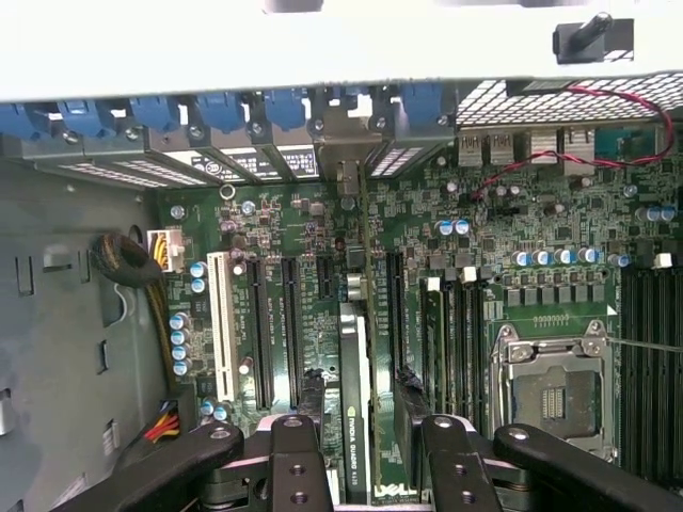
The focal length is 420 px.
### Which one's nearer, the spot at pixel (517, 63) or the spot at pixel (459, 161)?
the spot at pixel (517, 63)

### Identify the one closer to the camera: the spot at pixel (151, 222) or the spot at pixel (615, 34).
the spot at pixel (615, 34)

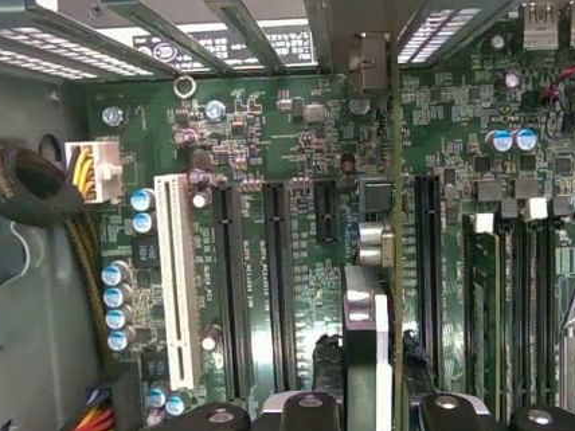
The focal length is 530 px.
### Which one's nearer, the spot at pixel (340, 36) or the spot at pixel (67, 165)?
the spot at pixel (340, 36)

